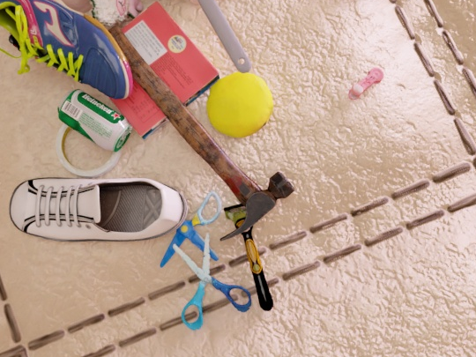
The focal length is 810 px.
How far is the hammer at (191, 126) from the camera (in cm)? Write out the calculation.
Opposite edges: (118, 25), (234, 237)
Physical size across the view ≈ 32.8 cm
Apparent size = sqrt((234 - 118)^2 + (237 - 25)^2) = 242 px
Distance from the camera = focal length * physical size / apparent size = 810 * 32.8 / 242 = 109.8 cm
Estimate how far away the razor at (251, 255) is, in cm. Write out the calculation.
Opposite edges: (233, 205), (266, 310)
Physical size across the view ≈ 14.7 cm
Apparent size = sqrt((266 - 233)^2 + (310 - 205)^2) = 110 px
Distance from the camera = focal length * physical size / apparent size = 810 * 14.7 / 110 = 108.2 cm
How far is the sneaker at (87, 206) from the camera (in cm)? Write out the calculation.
Opposite edges: (8, 209), (187, 209)
Physical size across the view ≈ 24.0 cm
Apparent size = 187 - 8 = 179 px
Distance from the camera = focal length * physical size / apparent size = 810 * 24.0 / 179 = 108.6 cm
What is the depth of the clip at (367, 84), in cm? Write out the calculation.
Opposite edges: (348, 96), (383, 70)
Physical size across the view ≈ 6.0 cm
Apparent size = sqrt((383 - 348)^2 + (96 - 70)^2) = 44 px
Distance from the camera = focal length * physical size / apparent size = 810 * 6.0 / 44 = 110.5 cm
